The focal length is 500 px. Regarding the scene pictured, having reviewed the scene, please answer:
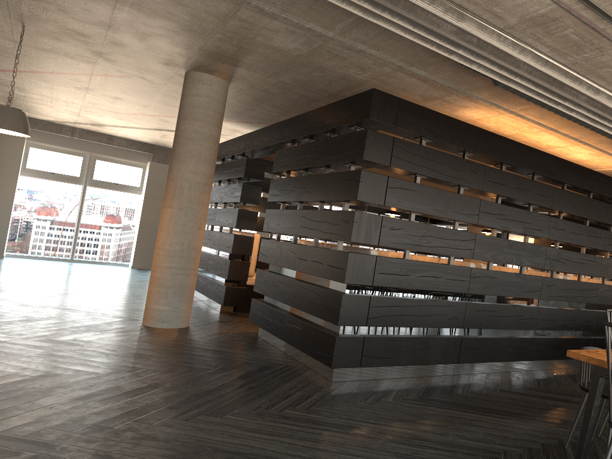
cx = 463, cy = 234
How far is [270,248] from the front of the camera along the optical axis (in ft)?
20.1

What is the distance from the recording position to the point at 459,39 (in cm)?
330

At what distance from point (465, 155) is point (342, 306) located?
2.16 m

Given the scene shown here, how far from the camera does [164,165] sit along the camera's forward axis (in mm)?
12502

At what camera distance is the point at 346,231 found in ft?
15.3

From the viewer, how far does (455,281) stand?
5.37 meters

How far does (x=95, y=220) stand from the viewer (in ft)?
39.7

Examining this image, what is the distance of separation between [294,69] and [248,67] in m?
0.60

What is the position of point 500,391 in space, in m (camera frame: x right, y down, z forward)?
(0.38, 1.59, 5.04)

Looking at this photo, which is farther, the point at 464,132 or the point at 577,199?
the point at 577,199

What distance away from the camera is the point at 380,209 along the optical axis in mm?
11343

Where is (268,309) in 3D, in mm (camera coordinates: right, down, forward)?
(-2315, 893, 5890)

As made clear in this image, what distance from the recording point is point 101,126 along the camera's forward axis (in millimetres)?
10754

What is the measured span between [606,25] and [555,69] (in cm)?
50

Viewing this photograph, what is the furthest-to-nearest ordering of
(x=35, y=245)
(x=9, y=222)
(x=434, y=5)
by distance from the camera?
1. (x=35, y=245)
2. (x=9, y=222)
3. (x=434, y=5)

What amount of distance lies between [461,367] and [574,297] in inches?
79.4

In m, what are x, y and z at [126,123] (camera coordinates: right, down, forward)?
(-6.80, -2.24, 10.02)

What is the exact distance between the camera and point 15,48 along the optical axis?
6064mm

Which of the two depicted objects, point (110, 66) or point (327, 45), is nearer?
point (327, 45)

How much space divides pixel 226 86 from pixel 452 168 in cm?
326

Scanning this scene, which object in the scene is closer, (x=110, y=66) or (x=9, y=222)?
(x=110, y=66)

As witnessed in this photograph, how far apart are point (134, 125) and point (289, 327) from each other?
751 centimetres

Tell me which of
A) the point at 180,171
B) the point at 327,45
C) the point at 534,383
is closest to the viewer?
the point at 327,45
